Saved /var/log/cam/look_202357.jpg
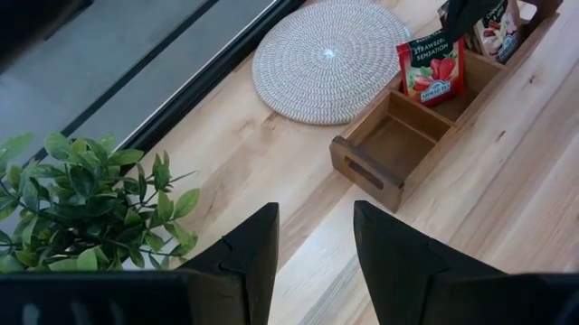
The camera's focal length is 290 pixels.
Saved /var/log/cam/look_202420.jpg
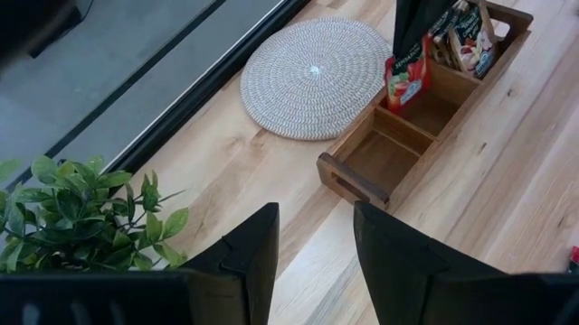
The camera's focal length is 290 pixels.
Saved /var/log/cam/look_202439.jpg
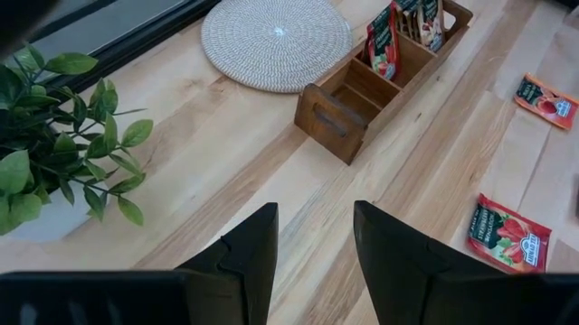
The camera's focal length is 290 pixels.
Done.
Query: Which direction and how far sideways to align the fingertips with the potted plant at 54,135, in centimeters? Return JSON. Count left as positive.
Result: {"left_cm": 17.1}
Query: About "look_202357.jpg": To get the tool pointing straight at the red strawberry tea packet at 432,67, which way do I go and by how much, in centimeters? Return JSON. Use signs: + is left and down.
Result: {"left_cm": -12.3, "down_cm": -4.9}
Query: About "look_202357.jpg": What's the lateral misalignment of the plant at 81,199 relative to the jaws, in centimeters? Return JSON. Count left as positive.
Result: {"left_cm": 16.1}
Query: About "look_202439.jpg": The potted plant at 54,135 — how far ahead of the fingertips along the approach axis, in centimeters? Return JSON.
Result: {"result_cm": 9.4}
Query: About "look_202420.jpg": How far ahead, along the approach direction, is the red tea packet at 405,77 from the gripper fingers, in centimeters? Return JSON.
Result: {"result_cm": 19.1}
